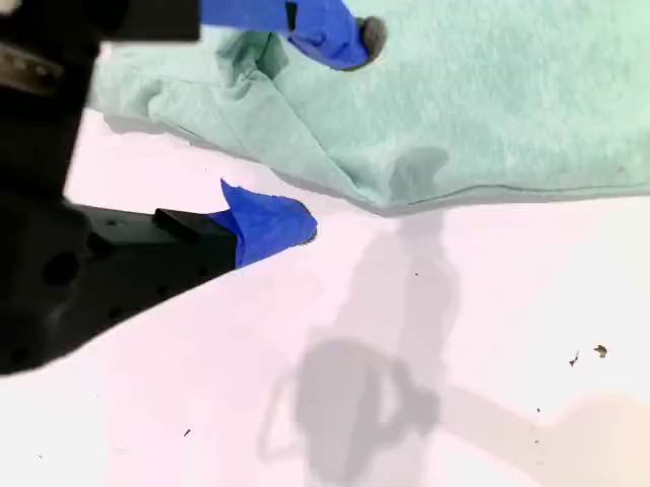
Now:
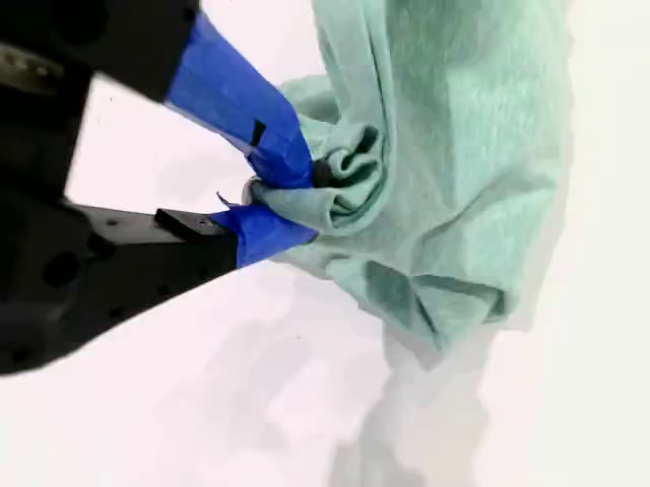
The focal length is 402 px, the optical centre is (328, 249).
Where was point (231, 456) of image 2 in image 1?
[167, 325]
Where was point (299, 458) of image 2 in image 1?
[223, 308]
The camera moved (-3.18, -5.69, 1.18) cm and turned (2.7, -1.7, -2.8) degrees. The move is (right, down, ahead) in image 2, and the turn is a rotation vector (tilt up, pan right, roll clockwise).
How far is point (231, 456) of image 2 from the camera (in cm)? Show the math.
In image 1: (167, 325)
Lens distortion: small
Without the rotation = (167, 325) rotated by (-2.7, 1.7, 2.8) degrees = (175, 336)
Shift in y = 336 − 456 = -120 px
Pixels from centre = 336 − 249 = 87 px
Depth = (focal length × move down − pixels from centre × move ahead) / shift = (402 × (-5.69) − 87 × 1.18) / (-120) = (-2287.38 − 102.66) / (-120) = -2390.04 / (-120) = 19.9 cm
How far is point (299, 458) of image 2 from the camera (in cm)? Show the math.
In image 1: (223, 308)
Lens distortion: small
Without the rotation = (223, 308) rotated by (-2.7, 1.7, 2.8) degrees = (232, 322)
Shift in y = 322 − 458 = -136 px
Pixels from centre = 322 − 249 = 73 px
Depth = (focal length × move down − pixels from centre × move ahead) / shift = (402 × (-5.69) − 73 × 1.18) / (-136) = (-2287.38 − 86.14) / (-136) = -2373.52 / (-136) = 17.5 cm
